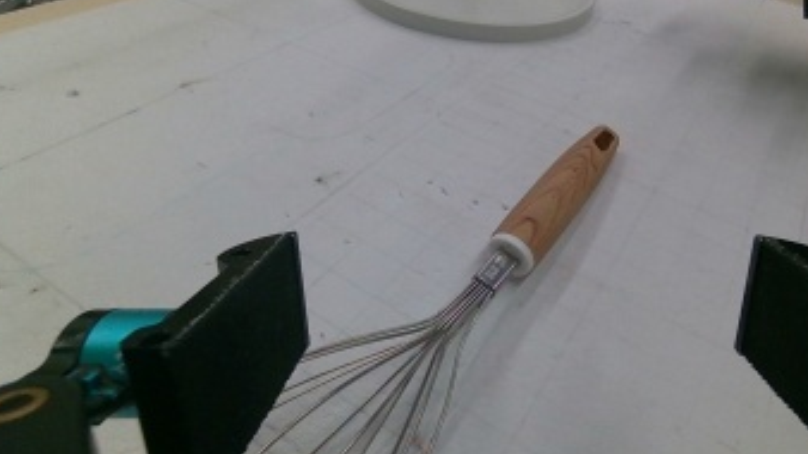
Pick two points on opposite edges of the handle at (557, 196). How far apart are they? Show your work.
Physical size ~ 2.0 cm
Edge pixels: (539, 182), (574, 211)
Apparent size = sqrt((574 - 539)**2 + (211 - 182)**2) = 45 px
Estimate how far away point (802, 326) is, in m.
0.082
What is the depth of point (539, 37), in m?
0.386
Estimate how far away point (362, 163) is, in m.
0.259
